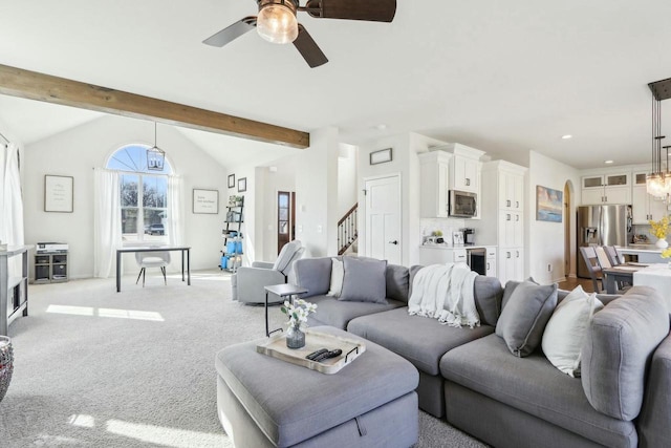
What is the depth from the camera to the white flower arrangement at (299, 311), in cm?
189.5
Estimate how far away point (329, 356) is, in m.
1.745
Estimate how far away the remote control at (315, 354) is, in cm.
175.5
